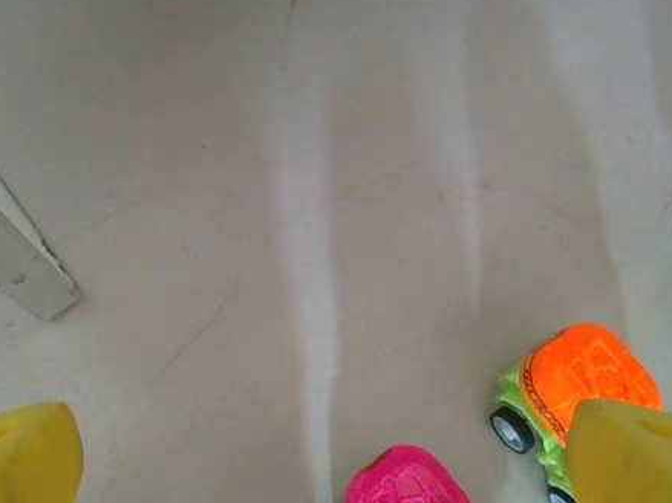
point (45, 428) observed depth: 8 cm.
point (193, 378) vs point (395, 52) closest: Point (193, 378).
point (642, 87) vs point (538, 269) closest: Point (538, 269).
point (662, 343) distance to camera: 19 cm.
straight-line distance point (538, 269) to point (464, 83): 7 cm.
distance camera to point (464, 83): 21 cm.
